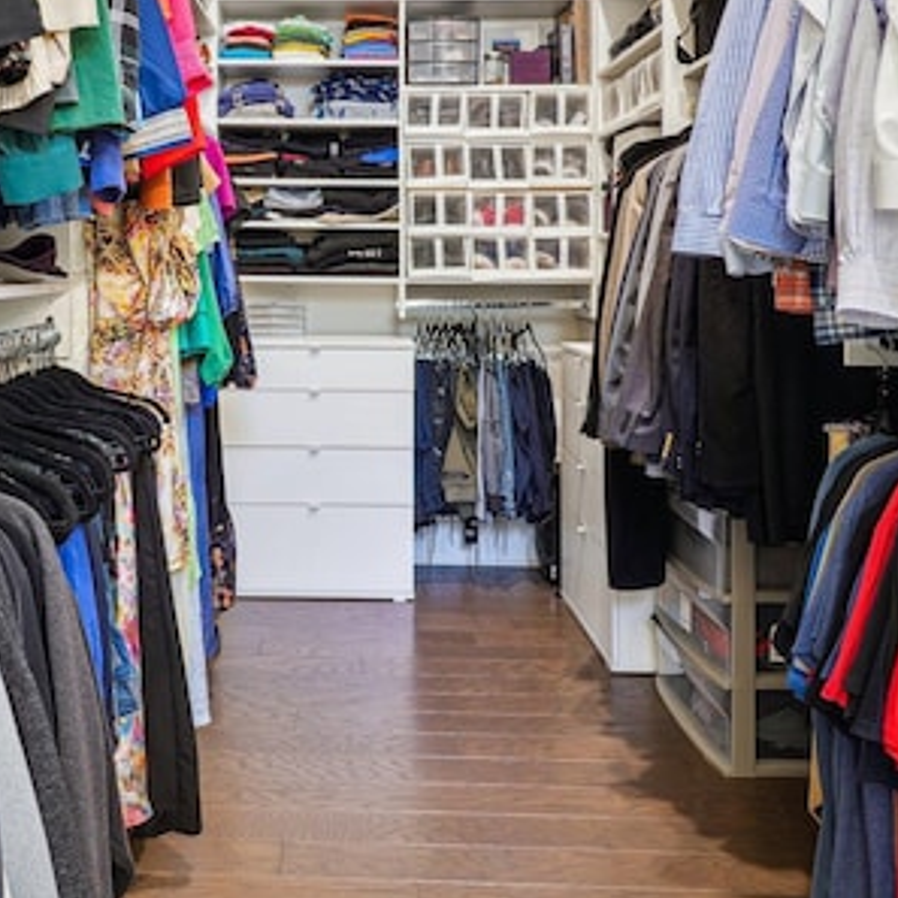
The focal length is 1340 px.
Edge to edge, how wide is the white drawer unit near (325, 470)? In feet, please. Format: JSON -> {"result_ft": 2.2}
